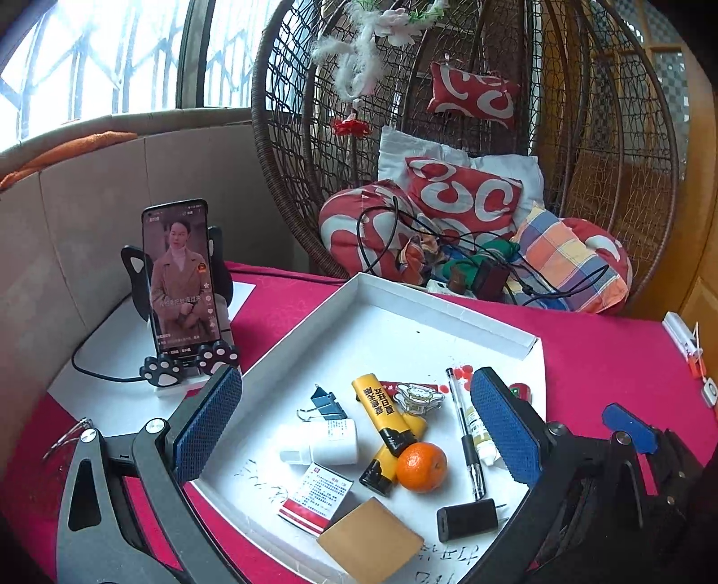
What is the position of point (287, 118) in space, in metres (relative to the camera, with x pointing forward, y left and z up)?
(0.450, 0.133, 0.342)

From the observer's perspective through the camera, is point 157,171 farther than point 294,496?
Yes

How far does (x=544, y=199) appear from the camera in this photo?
730 millimetres

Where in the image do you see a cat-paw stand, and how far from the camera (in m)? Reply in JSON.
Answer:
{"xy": [190, 363], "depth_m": 0.227}

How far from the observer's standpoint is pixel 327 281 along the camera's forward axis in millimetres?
404

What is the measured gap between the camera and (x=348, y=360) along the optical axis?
286 millimetres

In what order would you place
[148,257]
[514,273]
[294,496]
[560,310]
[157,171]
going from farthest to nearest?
[514,273] > [560,310] > [157,171] > [148,257] > [294,496]

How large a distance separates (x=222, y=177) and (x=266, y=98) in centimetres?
23.3

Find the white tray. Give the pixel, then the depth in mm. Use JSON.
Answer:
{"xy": [442, 309], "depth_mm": 327}

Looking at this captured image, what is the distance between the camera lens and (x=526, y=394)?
221 millimetres

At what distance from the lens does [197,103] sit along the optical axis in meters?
0.454

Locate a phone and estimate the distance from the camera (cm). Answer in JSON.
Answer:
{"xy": [181, 274], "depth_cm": 22.6}

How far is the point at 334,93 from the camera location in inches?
20.76

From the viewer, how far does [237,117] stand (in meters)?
0.541

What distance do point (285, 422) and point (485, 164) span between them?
3.106 feet

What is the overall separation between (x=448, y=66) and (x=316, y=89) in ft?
1.614

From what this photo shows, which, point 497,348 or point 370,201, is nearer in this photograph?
point 497,348

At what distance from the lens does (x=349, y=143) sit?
697mm

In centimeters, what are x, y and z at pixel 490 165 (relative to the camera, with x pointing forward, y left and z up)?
(78.3, -45.7, 43.4)

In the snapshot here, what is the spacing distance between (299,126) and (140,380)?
0.556 metres
